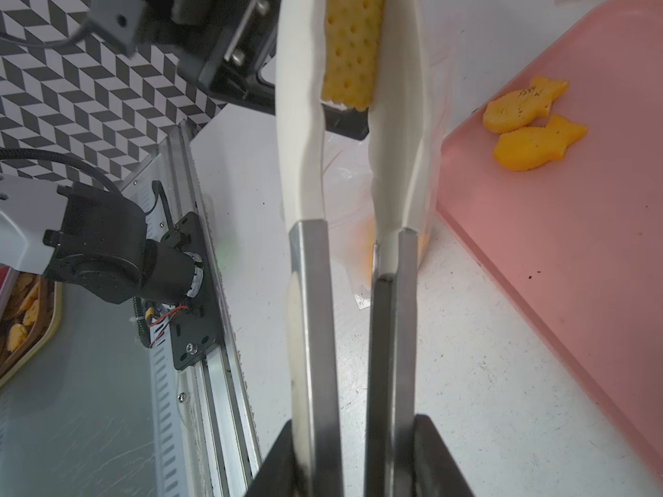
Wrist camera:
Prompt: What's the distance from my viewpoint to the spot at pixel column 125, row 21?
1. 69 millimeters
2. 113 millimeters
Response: 2

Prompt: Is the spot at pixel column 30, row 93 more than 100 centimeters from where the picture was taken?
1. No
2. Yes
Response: 1

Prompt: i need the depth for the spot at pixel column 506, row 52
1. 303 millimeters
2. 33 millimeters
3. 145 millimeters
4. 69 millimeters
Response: 1

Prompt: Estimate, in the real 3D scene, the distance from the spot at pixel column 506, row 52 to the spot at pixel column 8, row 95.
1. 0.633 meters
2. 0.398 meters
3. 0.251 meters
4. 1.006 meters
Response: 1

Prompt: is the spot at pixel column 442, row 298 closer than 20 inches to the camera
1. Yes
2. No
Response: 1

